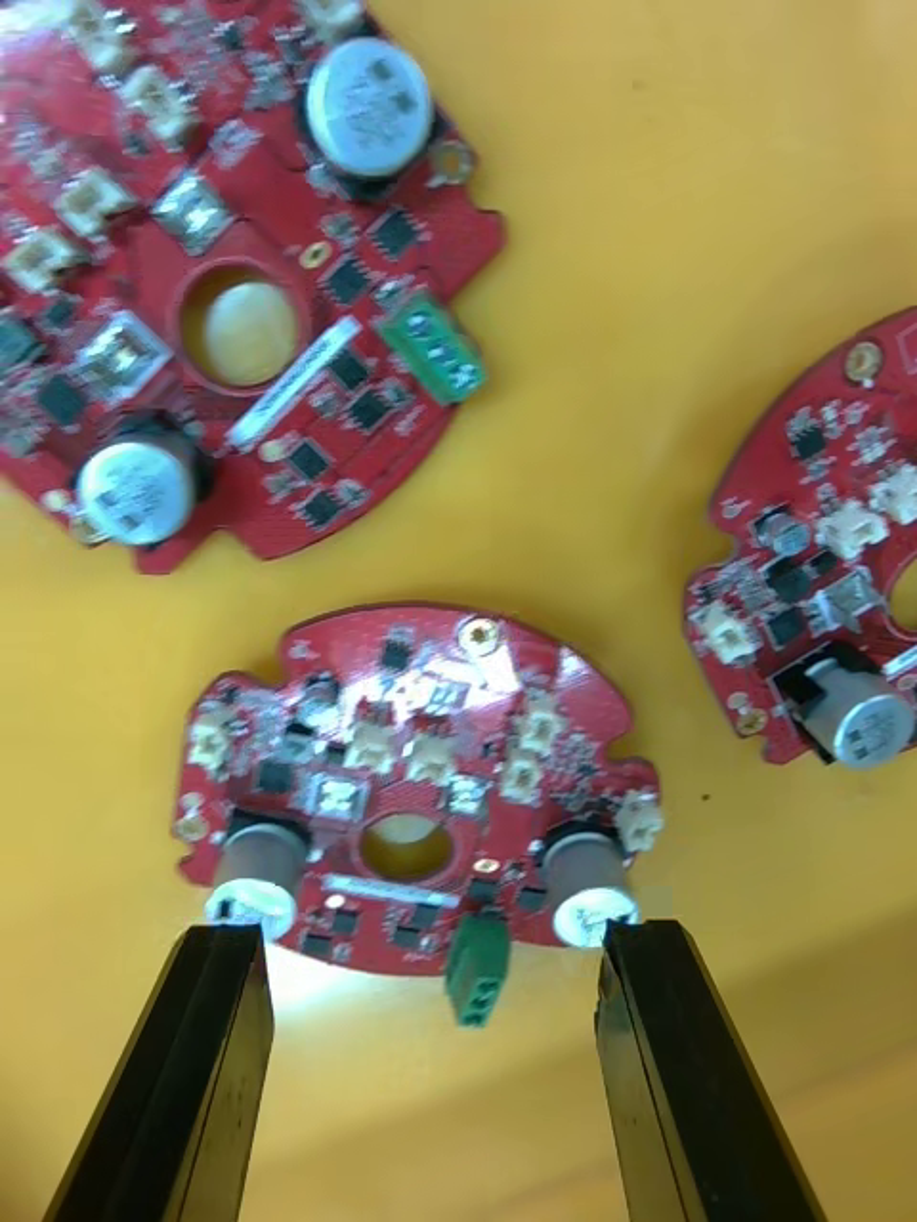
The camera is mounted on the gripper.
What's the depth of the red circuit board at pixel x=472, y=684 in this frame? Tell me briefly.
I'd say 13.5 cm.
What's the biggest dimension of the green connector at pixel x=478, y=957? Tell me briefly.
About 2.2 cm, I think.
